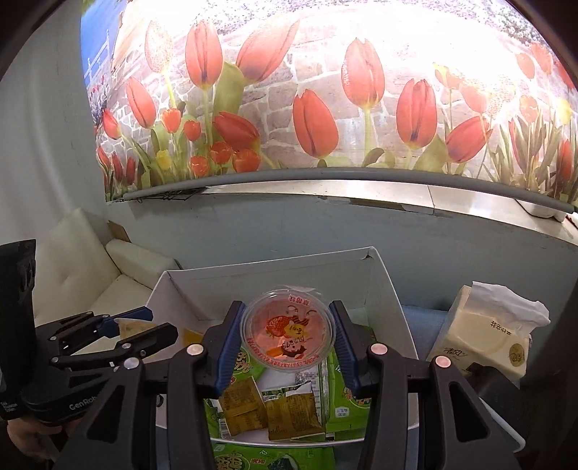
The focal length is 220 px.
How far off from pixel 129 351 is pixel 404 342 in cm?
21.7

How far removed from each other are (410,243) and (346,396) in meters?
0.26

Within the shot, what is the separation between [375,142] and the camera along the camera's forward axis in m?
0.26

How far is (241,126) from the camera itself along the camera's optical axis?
1.010ft

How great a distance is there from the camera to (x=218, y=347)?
79mm

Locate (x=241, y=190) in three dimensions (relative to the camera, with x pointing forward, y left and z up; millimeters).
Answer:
(444, 91, 123)

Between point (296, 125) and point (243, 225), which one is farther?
point (243, 225)

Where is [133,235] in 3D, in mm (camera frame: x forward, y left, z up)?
(842, 687, 63)

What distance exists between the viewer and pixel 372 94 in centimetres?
21.7

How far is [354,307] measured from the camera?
1.042 ft

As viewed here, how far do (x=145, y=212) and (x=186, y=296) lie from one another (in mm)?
527

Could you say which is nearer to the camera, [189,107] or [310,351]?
[310,351]

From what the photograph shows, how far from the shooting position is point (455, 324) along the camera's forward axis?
186 millimetres

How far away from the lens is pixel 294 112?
26.9 centimetres

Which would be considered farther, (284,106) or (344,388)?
(284,106)

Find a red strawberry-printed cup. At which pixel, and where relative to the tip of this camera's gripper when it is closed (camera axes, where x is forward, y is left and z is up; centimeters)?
[288,334], offset (-3.2, -0.1, -0.3)

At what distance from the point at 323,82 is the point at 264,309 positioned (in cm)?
28.3

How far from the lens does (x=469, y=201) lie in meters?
0.28
